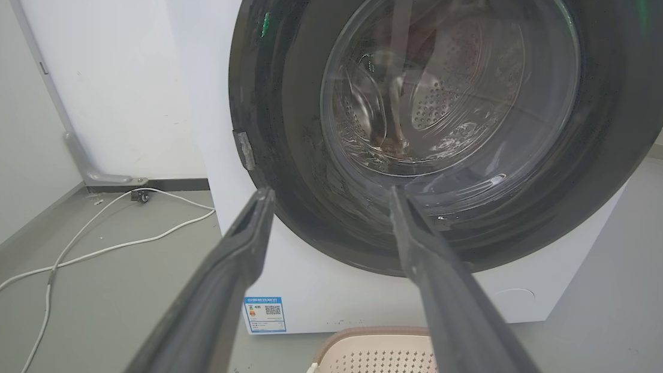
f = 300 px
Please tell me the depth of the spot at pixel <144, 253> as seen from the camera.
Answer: From where the picture was taken, the spot at pixel <144, 253> is about 869 millimeters away.
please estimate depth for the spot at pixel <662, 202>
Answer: The distance between the lens and the spot at pixel <662, 202> is 955 millimeters.
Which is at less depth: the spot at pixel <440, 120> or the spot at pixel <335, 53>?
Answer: Of the spot at pixel <335, 53> and the spot at pixel <440, 120>, the one nearer the lens is the spot at pixel <335, 53>.
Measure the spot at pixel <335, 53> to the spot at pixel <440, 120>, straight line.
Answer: A string stretched from the spot at pixel <335, 53> to the spot at pixel <440, 120> would measure 185 millimeters.
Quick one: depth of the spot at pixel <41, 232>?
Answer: The depth of the spot at pixel <41, 232> is 938 millimeters.
